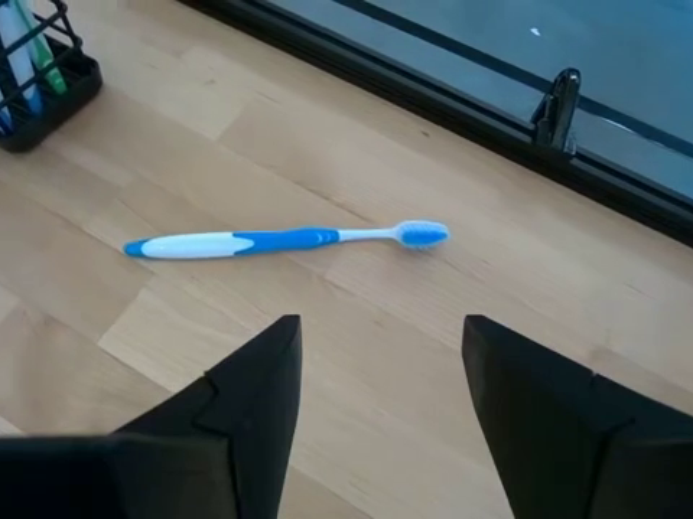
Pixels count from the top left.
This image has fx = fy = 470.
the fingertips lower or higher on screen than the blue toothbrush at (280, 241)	lower
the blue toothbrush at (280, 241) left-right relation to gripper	left
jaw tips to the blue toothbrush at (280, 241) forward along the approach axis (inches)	6
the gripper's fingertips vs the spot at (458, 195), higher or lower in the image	lower
